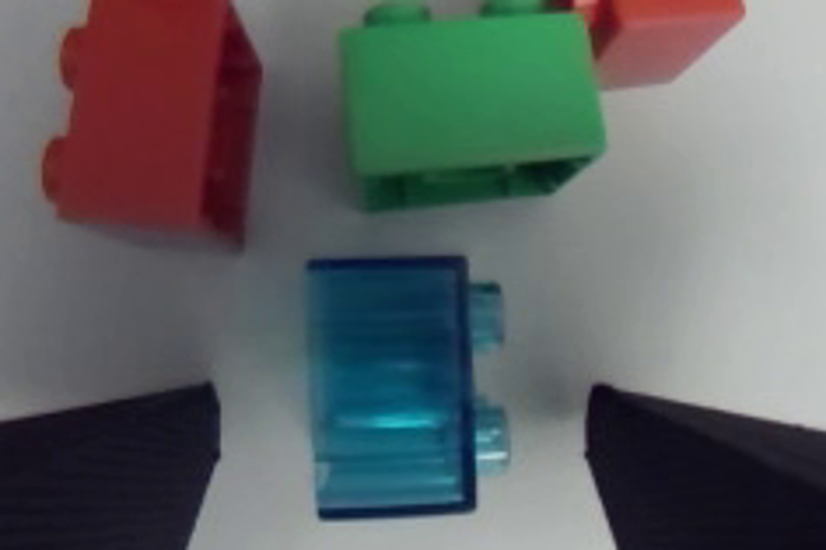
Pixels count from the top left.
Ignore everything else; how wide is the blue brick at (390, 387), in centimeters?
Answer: 2.0 centimeters
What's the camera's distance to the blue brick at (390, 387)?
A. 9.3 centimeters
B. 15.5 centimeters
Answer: A
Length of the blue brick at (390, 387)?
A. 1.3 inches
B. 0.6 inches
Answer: A
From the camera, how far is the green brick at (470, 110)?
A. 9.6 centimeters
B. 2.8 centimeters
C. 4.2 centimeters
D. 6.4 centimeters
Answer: A
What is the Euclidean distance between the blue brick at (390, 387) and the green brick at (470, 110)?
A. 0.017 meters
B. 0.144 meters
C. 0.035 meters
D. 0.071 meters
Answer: C
